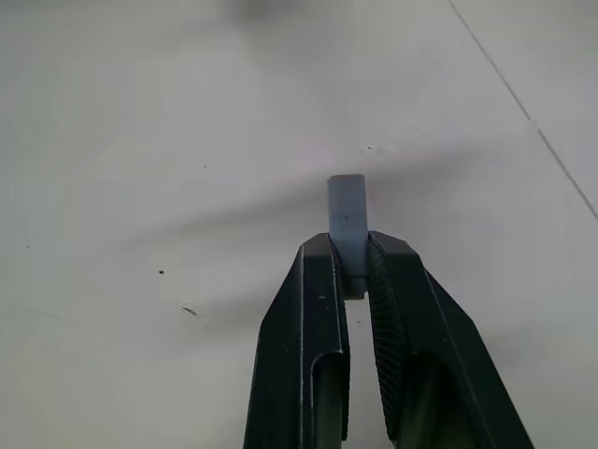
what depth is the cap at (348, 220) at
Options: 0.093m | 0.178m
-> 0.093m
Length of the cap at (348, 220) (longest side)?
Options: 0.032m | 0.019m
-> 0.032m
